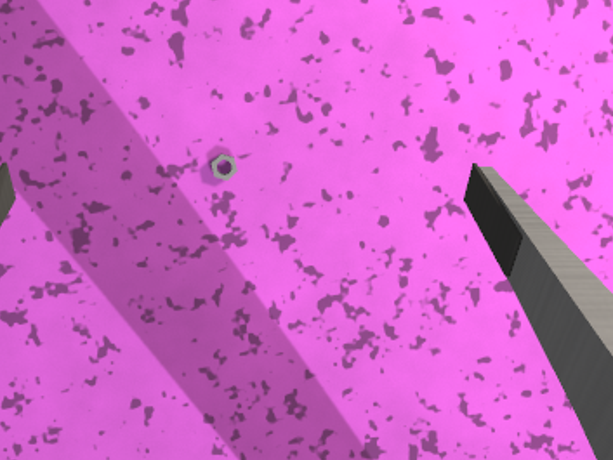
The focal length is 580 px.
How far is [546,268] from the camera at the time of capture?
9.5 centimetres

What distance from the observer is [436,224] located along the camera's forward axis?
343 mm

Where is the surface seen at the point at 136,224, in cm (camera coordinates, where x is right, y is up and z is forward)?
(-9.4, 0.3, 31.5)

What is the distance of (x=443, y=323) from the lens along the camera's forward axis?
0.355 meters

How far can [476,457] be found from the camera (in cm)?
37.5

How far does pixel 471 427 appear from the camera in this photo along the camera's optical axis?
0.370 meters

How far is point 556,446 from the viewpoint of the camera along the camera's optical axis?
1.252 ft

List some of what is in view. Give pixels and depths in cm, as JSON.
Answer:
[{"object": "nut", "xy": [224, 176], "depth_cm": 31.1}]

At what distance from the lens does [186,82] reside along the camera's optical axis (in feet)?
0.999

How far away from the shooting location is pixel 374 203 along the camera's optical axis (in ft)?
1.098

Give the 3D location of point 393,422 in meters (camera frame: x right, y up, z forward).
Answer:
(0.048, -0.110, 0.362)
